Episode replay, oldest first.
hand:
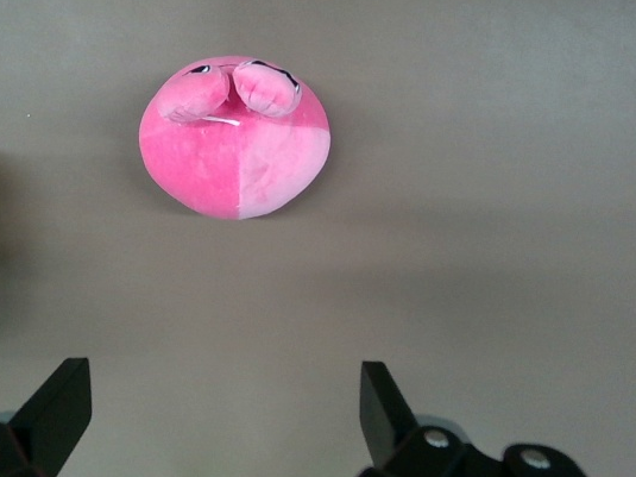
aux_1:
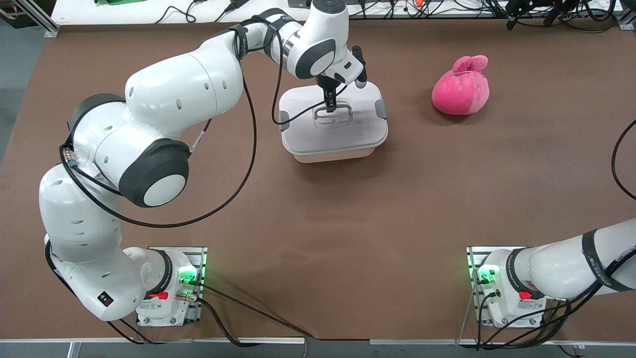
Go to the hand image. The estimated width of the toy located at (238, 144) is 162 millimetres.
